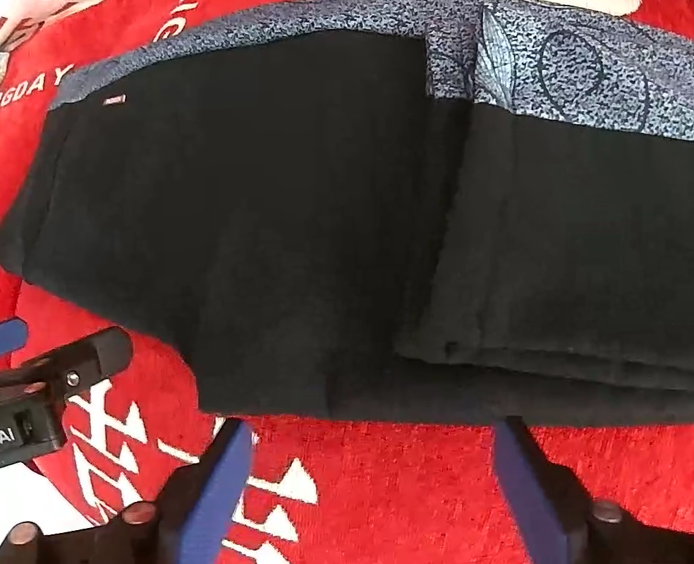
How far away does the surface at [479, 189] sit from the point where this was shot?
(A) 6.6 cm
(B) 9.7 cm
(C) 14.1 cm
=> (C) 14.1 cm
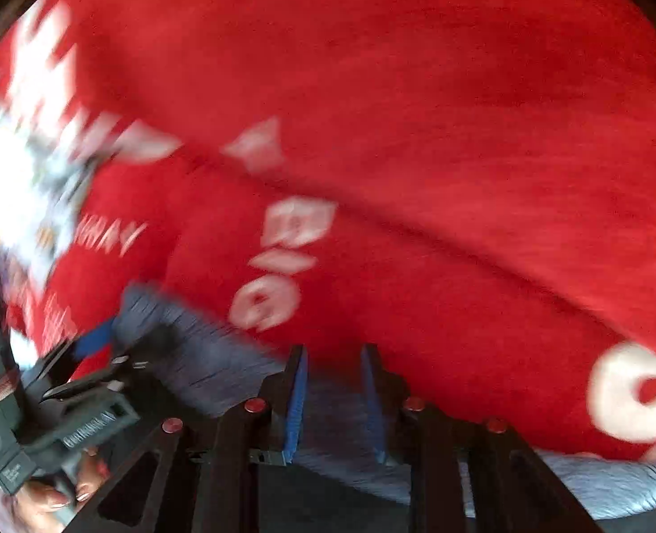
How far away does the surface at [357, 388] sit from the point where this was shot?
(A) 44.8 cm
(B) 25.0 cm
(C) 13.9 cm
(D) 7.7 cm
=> (C) 13.9 cm
